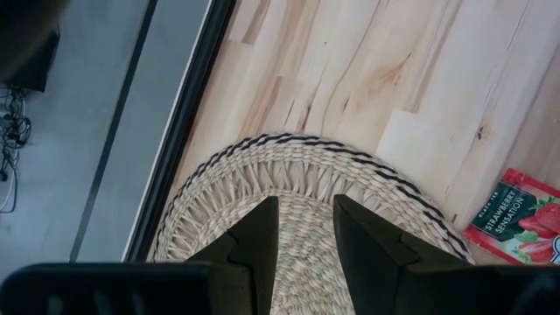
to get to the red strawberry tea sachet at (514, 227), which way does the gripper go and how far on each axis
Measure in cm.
right: 16 centimeters, down: 7 centimeters, forward: 9 centimeters
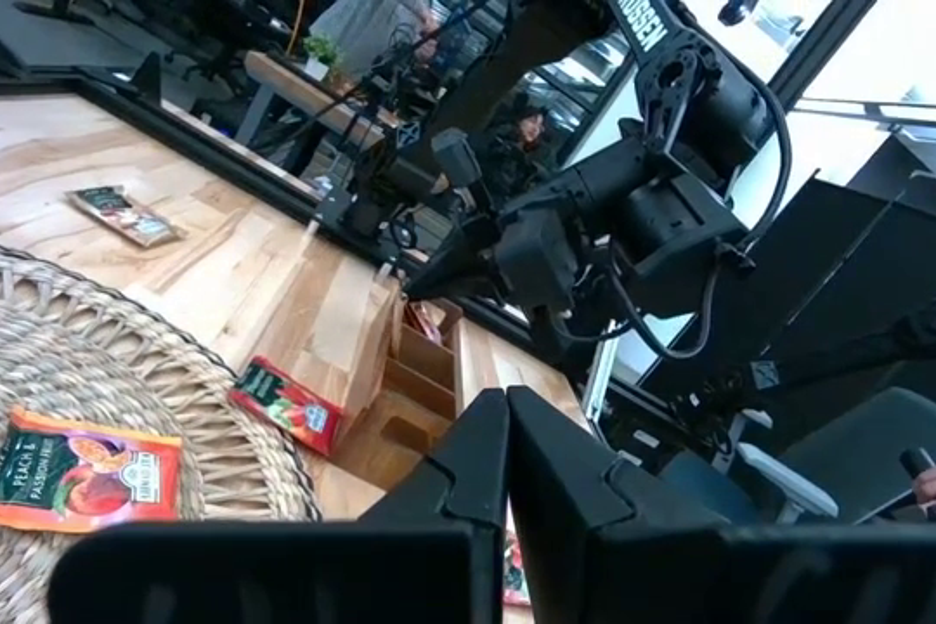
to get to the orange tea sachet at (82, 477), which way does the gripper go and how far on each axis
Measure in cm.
left: 18 centimeters, down: 10 centimeters, forward: 11 centimeters
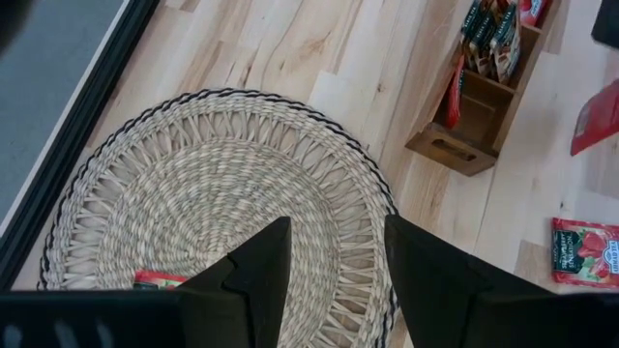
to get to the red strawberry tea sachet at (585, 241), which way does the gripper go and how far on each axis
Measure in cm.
right: 26 centimeters, down: 11 centimeters, forward: 17 centimeters
